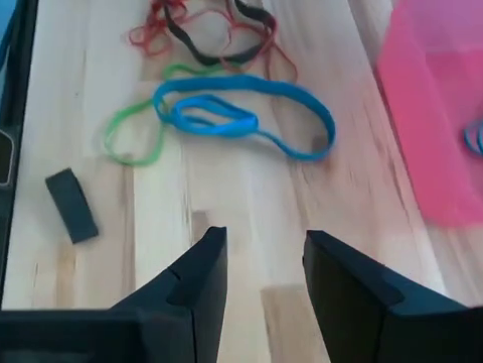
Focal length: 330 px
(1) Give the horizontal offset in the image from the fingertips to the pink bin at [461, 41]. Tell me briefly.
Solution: Best guess: 201 mm to the right.
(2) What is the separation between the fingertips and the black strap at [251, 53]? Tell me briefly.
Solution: About 236 mm from the black strap at [251, 53].
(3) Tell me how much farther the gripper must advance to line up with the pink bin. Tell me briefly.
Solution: Estimated 239 mm.
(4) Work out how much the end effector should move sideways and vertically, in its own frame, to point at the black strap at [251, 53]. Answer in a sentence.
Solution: Go 1 mm to the right and 61 mm up.
